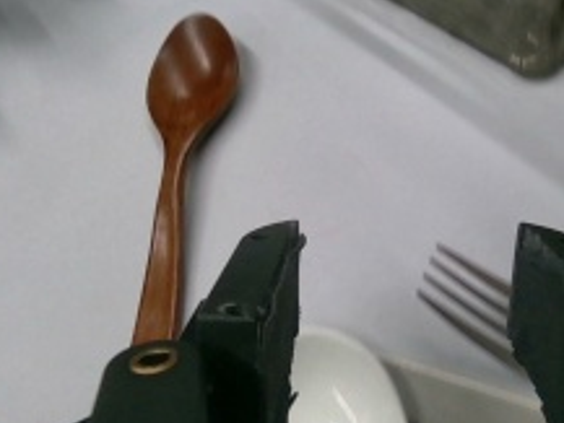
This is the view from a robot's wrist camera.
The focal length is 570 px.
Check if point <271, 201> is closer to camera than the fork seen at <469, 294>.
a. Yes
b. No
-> b
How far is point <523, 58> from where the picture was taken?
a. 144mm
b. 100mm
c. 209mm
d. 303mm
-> c
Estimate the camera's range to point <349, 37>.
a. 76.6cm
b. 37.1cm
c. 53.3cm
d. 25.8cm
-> d
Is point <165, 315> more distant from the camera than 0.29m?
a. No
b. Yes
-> a
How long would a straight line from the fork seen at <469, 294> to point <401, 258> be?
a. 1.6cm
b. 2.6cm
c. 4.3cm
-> b
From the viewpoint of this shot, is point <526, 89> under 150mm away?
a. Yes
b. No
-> b
